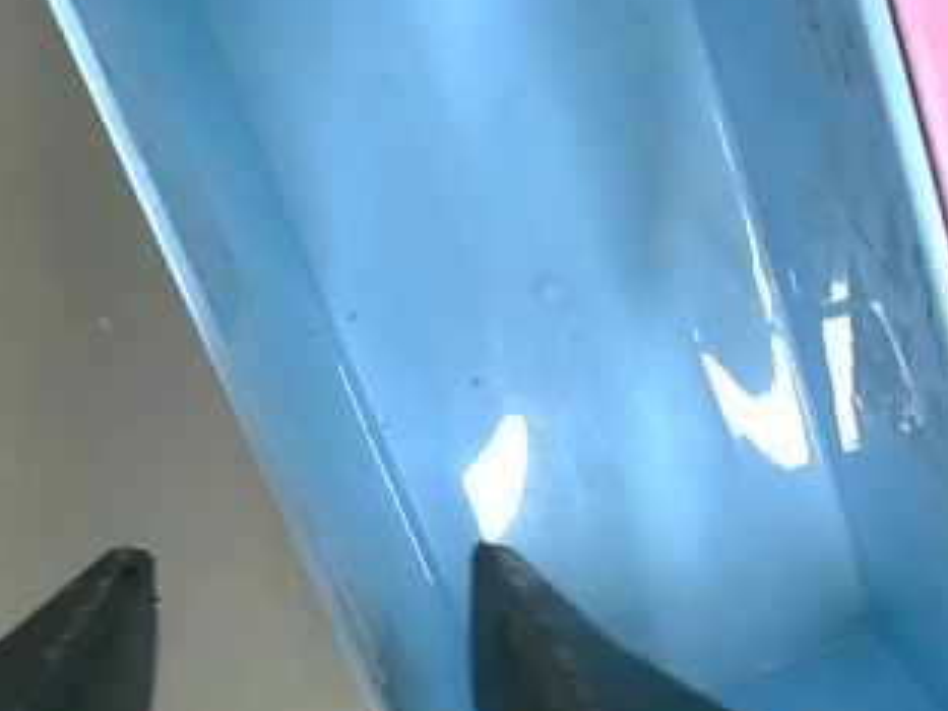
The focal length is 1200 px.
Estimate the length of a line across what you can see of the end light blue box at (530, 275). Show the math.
Real span ≈ 7.3 cm
Edges: (213, 358), (928, 173)
Span in pixels = √((928 − 213)² + (358 − 173)²) = 739 px
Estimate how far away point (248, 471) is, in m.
0.20
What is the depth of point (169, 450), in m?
0.20
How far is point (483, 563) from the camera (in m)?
0.14
